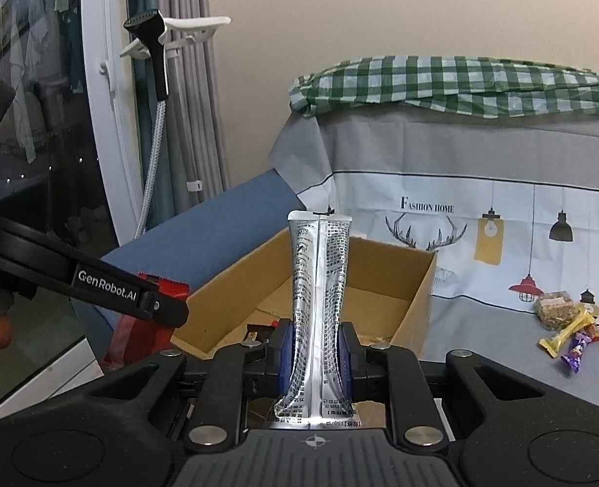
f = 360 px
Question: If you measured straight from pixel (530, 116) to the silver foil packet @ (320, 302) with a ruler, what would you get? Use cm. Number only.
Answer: 79.5

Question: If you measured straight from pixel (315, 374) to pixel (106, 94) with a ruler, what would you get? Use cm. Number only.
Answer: 130.8

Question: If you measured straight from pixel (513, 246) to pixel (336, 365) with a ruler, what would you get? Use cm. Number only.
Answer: 72.9

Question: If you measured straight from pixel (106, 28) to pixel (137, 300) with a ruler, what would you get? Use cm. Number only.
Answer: 126.6

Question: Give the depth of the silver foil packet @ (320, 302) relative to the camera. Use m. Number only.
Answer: 0.123

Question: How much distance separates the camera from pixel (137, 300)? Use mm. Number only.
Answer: 159

